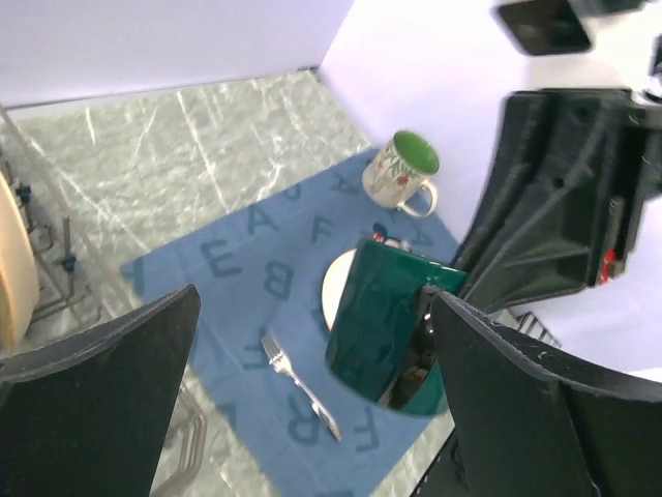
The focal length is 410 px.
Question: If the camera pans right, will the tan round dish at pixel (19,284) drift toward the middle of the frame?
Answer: No

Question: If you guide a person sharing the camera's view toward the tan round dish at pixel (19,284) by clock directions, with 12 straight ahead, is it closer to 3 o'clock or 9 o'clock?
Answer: 9 o'clock

